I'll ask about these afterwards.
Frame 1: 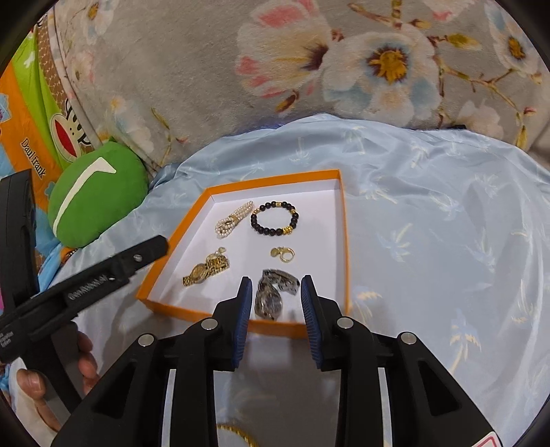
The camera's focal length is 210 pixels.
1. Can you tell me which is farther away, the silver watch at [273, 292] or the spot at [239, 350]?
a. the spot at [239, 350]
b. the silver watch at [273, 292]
b. the silver watch at [273, 292]
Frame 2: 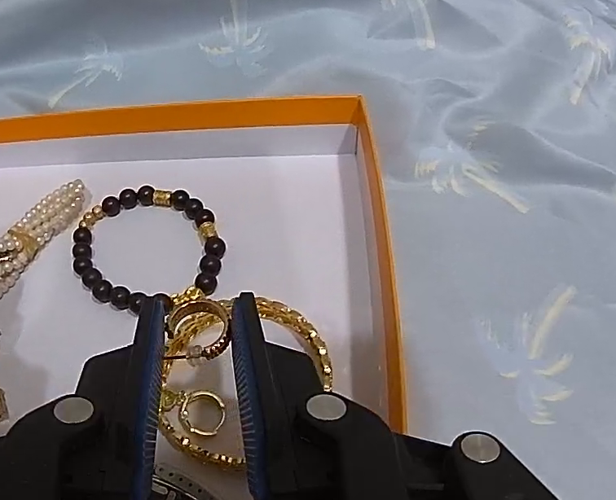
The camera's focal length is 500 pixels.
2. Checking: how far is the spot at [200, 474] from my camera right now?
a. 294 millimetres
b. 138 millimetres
b. 138 millimetres
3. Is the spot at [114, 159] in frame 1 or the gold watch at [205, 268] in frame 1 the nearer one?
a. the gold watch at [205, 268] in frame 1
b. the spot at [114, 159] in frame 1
a. the gold watch at [205, 268] in frame 1
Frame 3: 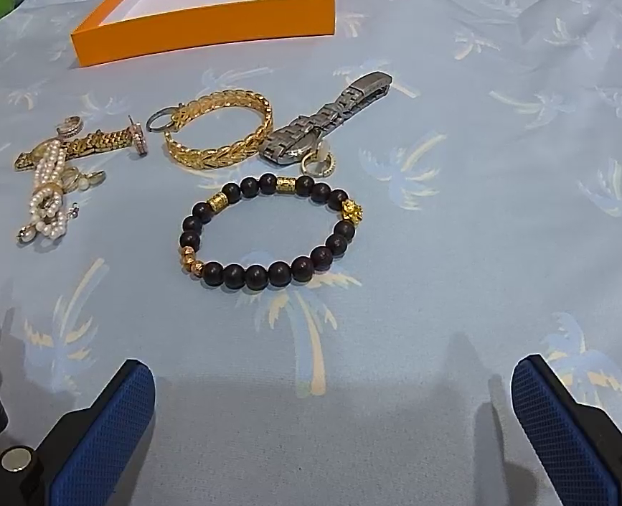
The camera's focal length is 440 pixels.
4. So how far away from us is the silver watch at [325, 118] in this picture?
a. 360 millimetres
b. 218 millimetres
b. 218 millimetres
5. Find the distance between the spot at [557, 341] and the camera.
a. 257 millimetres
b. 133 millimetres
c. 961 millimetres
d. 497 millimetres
b. 133 millimetres
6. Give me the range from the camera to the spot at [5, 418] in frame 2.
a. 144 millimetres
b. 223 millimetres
a. 144 millimetres
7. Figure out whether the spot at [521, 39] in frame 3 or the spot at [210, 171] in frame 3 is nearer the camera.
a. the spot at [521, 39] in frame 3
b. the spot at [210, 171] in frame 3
b. the spot at [210, 171] in frame 3
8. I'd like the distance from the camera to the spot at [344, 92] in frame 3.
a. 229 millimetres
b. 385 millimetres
a. 229 millimetres
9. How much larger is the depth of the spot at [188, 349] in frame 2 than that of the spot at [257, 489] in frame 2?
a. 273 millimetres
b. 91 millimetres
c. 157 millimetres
b. 91 millimetres
